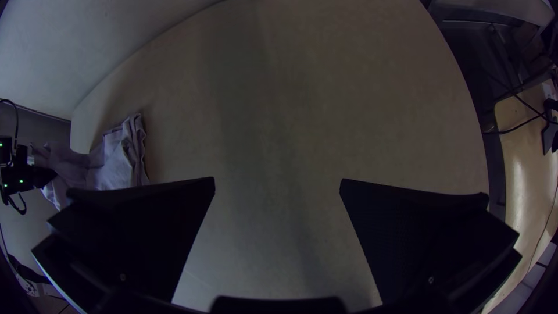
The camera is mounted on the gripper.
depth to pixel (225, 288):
25.3 cm
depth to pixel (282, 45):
29.6 cm
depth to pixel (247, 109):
29.2 cm
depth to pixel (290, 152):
26.7 cm
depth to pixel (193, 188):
8.3 cm
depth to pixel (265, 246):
25.3 cm
